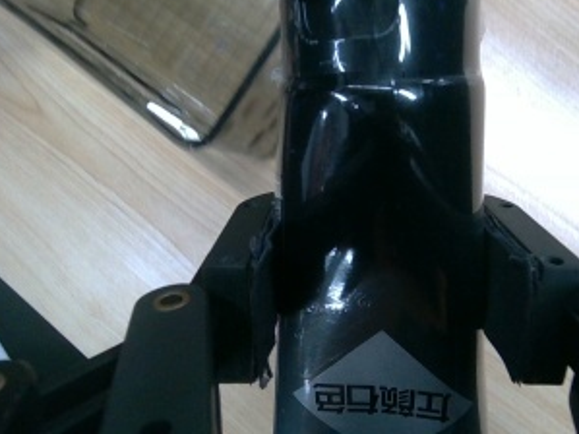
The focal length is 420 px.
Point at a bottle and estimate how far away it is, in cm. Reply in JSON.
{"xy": [380, 283], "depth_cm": 7.6}
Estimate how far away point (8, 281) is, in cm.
25.4
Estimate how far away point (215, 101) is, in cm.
22.7
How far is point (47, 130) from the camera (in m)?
0.25
